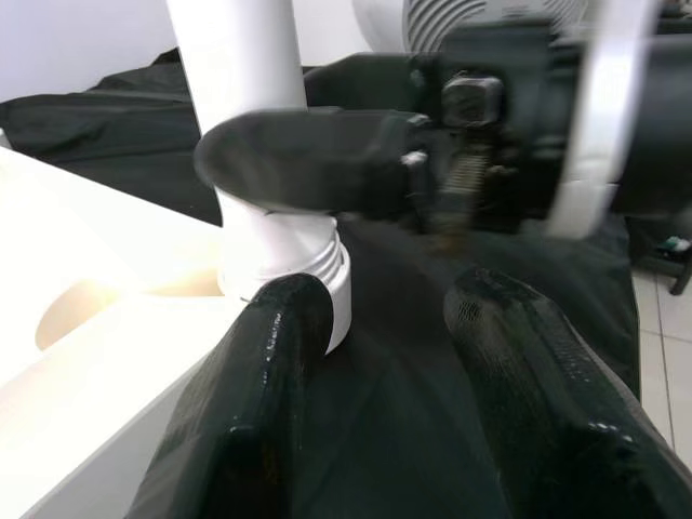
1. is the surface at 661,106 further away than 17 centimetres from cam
nope
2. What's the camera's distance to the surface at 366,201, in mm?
100
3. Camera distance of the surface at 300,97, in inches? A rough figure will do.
5
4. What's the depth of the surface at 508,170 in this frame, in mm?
100
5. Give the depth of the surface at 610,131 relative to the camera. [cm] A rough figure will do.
9
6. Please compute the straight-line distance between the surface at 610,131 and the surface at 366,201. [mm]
52
